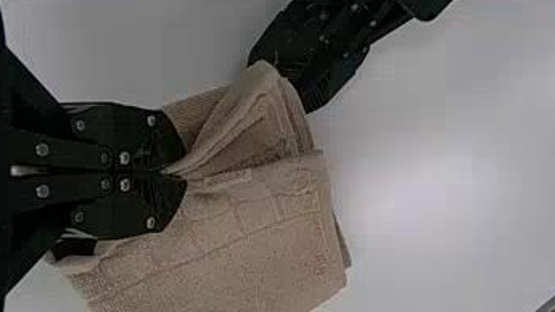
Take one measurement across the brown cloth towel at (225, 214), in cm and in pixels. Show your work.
True size ≈ 19.5 cm
Endpoints: (81, 294), (324, 161)
Size in pixels = √((324 − 81)² + (294 − 161)²) = 277 px
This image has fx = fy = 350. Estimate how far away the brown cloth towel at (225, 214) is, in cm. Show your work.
Depth = focal length × true size / size in pixels = 350 × 19.5 / 277 = 24.6 cm
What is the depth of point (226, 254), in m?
0.273
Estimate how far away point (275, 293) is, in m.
0.300
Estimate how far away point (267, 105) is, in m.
0.255
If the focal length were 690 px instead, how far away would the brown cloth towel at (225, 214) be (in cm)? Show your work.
Depth = focal length × true size / size in pixels = 690 × 19.5 / 277 = 48.6 cm
